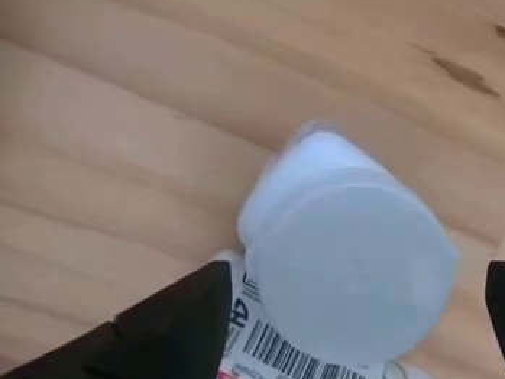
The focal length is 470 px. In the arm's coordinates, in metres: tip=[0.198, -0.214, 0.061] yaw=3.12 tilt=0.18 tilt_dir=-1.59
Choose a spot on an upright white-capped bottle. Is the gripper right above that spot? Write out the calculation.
Upright white-capped bottle: at (346, 256)
Going straight down, the gripper lands at: (365, 279)
Gap right in the image ≈ -0.005 m
Gap up in the image ≈ 0.008 m
Image right, in the arm's axes = (cos(yaw), sin(yaw)) = (cos(3.12), sin(3.12)) = (-1.000, 0.022)
Image up, in the arm's axes = (-sin(yaw), cos(yaw)) = (-0.022, -1.000)
Move = gap right · image right + gap up · image up = -0.005 · (-1.000, 0.022) + 0.008 · (-0.022, -1.000) = (0.005, -0.008) m
New position = tip + move = (0.198, -0.214) + (0.005, -0.008) = (0.203, -0.222) m
Length of the move = √(0.005² + (-0.008)²) = 0.009 m
Lined up (within 0.02 m)? 0.009 < 0.02, so yes
